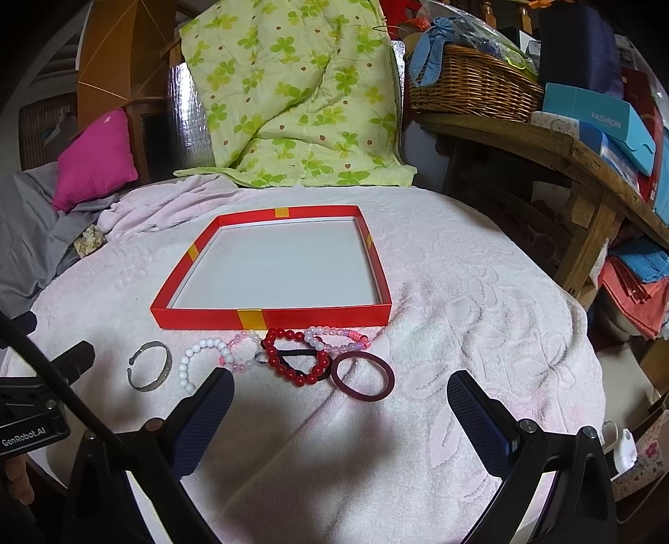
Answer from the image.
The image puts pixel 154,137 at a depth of 735mm.
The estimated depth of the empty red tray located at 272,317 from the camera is 243mm.
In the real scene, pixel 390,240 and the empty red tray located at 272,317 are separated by 254mm, point to point.
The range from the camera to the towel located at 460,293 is 311mm.
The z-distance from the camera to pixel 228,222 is 438mm.
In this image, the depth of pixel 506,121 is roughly 352mm.
